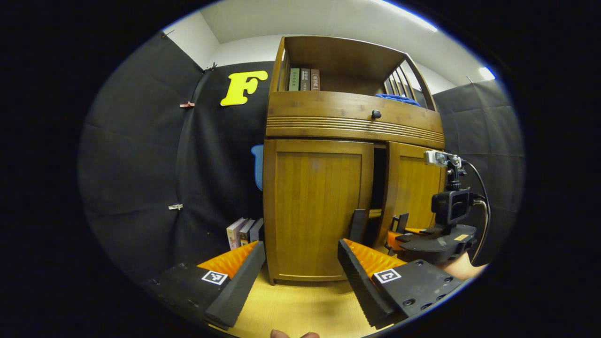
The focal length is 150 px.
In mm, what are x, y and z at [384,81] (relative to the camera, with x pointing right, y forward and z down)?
(527, 671, -634)

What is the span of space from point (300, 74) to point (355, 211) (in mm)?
681

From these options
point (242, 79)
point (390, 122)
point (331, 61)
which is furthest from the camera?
point (242, 79)

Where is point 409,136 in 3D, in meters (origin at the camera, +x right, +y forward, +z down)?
(0.315, 0.340, -0.112)

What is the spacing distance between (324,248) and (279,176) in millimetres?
271

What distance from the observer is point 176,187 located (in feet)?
2.354

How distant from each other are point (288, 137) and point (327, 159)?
11.6 cm

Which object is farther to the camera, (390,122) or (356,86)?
(356,86)

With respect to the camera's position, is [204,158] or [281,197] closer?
[281,197]

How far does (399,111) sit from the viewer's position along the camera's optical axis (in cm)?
33.9

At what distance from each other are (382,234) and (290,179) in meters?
0.297

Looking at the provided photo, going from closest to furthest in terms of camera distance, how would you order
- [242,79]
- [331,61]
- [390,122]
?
1. [390,122]
2. [331,61]
3. [242,79]

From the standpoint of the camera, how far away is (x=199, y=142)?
77.3cm

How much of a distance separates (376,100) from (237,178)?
79.4 centimetres

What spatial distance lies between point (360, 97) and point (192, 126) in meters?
0.958

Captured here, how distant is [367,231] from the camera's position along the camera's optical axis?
357 millimetres

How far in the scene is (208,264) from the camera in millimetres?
80

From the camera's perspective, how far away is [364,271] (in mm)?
75

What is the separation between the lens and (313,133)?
361 millimetres

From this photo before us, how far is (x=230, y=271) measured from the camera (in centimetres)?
7.8

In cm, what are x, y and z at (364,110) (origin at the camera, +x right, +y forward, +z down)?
(17.3, 35.0, -18.6)

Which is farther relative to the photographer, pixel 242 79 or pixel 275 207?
pixel 242 79

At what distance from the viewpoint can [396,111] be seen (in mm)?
340
